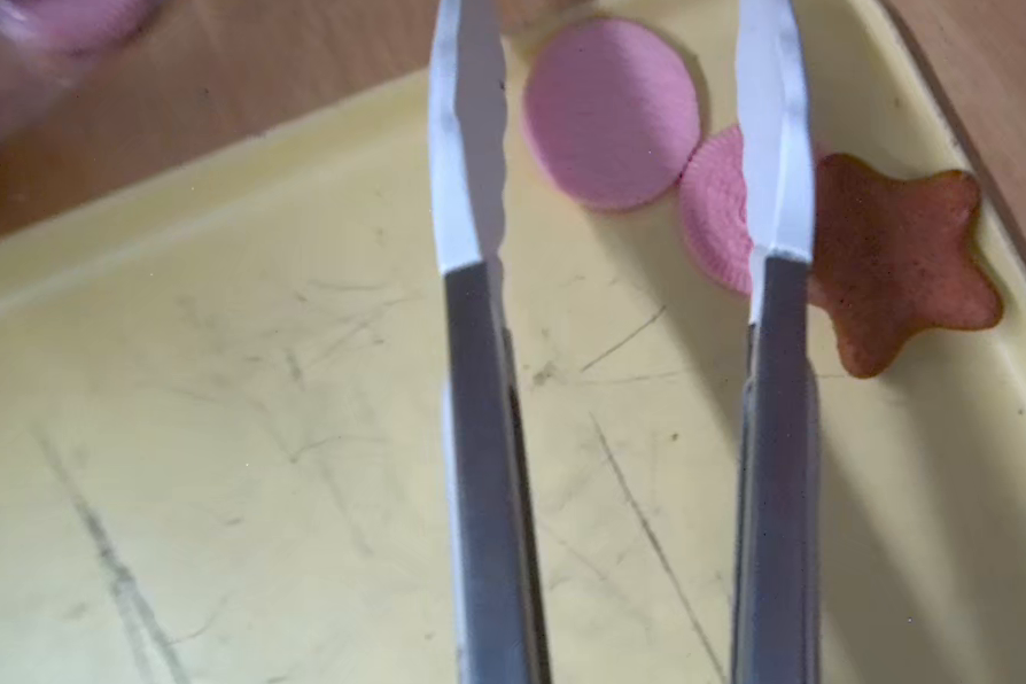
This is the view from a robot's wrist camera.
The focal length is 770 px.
Operator: In a mirror-image copy of the picture, is the brown star cookie seen at (900, 282) farther right than the round pink cookie seen at (608, 100)?
Robot: No
Operator: Which side of the frame, left or right, is free of the brown star cookie seen at (900, 282)?
Robot: Left
Operator: If the photo were flipped upside down, which of the round pink cookie seen at (608, 100) or the brown star cookie seen at (900, 282) would end up nearer the bottom edge?
Robot: The round pink cookie
